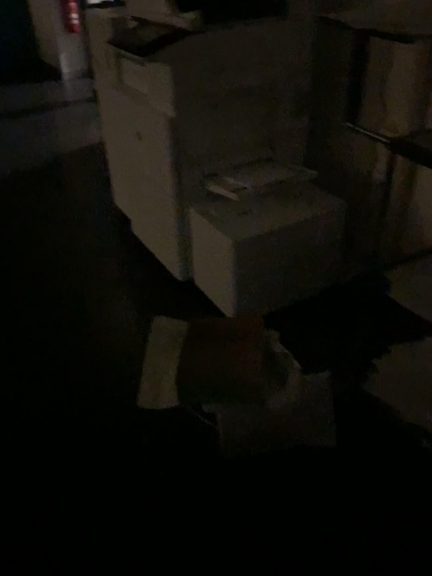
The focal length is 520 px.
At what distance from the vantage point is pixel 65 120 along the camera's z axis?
174 inches

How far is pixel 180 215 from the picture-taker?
207 cm

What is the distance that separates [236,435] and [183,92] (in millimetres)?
1205

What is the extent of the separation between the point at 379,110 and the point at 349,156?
335mm

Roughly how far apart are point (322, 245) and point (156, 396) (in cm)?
100

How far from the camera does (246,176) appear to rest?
2024 millimetres

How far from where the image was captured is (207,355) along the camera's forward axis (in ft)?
5.18

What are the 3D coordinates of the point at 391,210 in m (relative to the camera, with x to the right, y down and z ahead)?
(0.72, -0.32, 2.14)

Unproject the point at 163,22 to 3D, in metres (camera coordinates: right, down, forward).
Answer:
(-0.19, -0.97, 1.88)

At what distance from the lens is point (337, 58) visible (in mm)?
2058

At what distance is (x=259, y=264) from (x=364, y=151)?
0.70 metres

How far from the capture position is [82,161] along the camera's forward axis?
3.57m

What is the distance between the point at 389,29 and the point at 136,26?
3.27ft

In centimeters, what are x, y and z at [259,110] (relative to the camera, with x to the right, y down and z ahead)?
(17, -68, 200)

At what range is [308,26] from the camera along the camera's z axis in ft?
6.71

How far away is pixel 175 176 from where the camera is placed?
80.3 inches

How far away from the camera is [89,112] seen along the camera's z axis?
451cm

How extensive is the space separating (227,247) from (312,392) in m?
0.61
